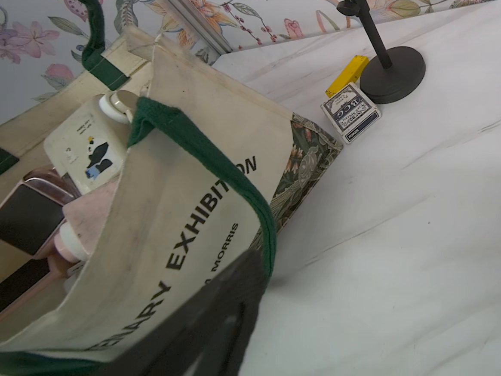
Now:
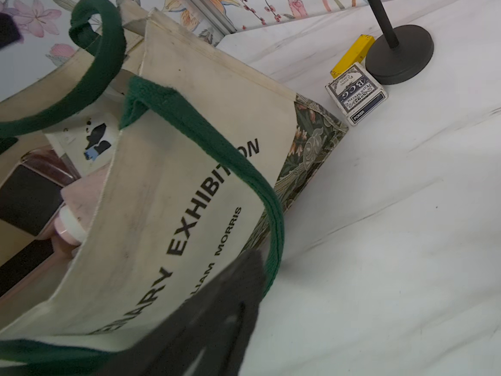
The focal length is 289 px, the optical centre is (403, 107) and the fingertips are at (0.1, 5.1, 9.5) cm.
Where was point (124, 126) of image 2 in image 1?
[132, 144]
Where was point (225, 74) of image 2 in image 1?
[225, 94]
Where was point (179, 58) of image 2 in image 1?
[183, 80]
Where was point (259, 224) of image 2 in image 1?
[255, 241]
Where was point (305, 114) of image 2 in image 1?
[301, 132]
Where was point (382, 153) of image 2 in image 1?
[376, 170]
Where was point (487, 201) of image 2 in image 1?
[478, 215]
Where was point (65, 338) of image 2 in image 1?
[64, 353]
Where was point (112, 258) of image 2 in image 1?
[116, 270]
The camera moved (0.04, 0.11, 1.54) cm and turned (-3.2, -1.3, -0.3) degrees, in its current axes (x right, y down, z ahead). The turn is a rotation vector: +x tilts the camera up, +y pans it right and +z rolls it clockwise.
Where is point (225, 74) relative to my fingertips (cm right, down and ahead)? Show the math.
Match in image 1: (225, 94)
Lens distortion: small
Without the rotation = (225, 94) rotated by (3.2, 1.3, 0.3) degrees = (233, 77)
Shift in x = 233 − 225 = 8 px, too small to triangulate
Depth ≈ 24.8 cm
Right of the camera ≈ -15.2 cm
Down from the camera ≈ -2.6 cm
Offset = (right, down, depth) − fingertips = (-15.2, -2.6, 24.8) − (0.1, 5.1, 9.5) = (-15.3, -7.7, 15.3) cm
Is that point where the fingertips would close? no
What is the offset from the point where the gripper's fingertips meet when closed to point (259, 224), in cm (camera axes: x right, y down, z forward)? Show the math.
Match in image 1: (255, 241)
Lens distortion: small
Without the rotation = (255, 241) rotated by (3.2, 1.3, 0.3) degrees = (266, 220)
Shift in x = 266 − 259 = 7 px, too small to triangulate
Depth ≈ 25.4 cm
Right of the camera ≈ -12.6 cm
Down from the camera ≈ 9.6 cm
Offset = (right, down, depth) − fingertips = (-12.6, 9.6, 25.4) − (0.1, 5.1, 9.5) = (-12.7, 4.5, 15.9) cm
Is that point where the fingertips would close? no
